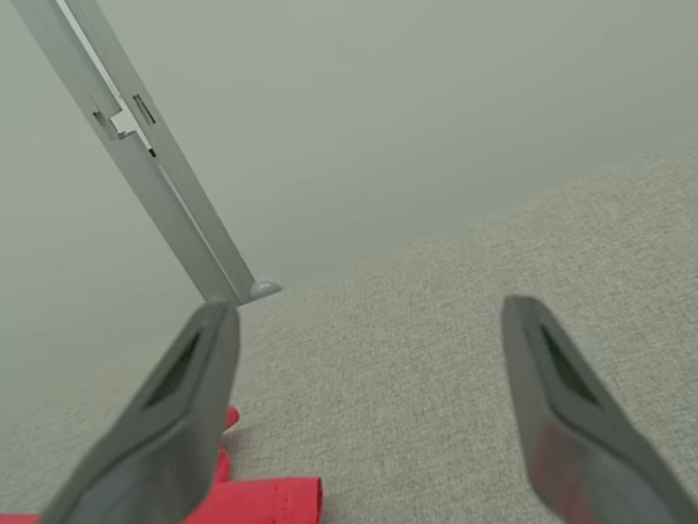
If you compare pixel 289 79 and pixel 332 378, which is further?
pixel 289 79

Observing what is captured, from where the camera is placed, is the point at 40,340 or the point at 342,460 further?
the point at 40,340

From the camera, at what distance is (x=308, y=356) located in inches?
15.31

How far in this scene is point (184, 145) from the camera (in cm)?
76.3

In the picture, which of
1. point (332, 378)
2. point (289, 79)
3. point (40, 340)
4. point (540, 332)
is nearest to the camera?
point (540, 332)

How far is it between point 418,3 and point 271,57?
0.163m

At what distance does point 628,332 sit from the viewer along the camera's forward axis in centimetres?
29.9

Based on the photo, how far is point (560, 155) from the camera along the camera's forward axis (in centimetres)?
75.7

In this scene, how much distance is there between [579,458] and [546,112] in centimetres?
70.5

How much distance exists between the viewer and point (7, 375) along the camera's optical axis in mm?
916

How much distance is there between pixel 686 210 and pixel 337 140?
1.476ft

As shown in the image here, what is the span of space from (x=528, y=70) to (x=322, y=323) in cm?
43.4

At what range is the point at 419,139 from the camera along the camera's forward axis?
29.63 inches

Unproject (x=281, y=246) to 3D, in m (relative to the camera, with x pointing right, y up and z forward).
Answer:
(-0.083, 0.018, 0.822)

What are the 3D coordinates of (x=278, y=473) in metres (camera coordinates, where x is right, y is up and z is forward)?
(-0.033, -0.100, 0.312)

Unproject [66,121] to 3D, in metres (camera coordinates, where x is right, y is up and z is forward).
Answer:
(-0.320, 0.159, 0.752)

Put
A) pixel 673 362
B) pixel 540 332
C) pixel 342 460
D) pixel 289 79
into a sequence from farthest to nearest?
pixel 289 79
pixel 342 460
pixel 673 362
pixel 540 332

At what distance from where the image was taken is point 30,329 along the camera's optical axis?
2.895 ft

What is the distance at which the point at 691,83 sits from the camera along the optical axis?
71.6 centimetres

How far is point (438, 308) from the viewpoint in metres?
0.377

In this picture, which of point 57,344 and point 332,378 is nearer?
point 332,378

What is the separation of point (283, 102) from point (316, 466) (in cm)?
51.2

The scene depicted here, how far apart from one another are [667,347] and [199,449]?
9.85 inches
